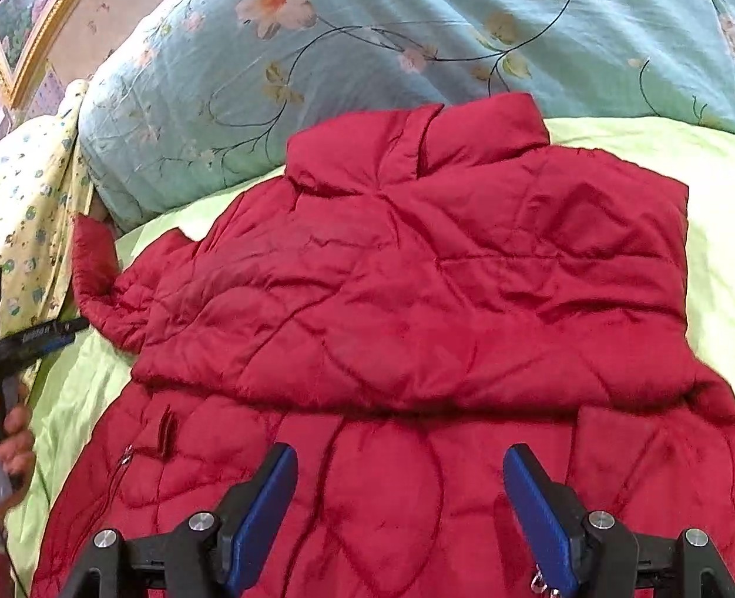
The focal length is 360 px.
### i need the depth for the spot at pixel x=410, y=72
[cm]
The spot at pixel x=410, y=72 has a depth from the camera of 35.2 cm.

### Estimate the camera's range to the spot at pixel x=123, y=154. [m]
Along the camera's viewing axis, the spot at pixel x=123, y=154 is 0.529 m out.

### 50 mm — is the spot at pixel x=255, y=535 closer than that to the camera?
nope

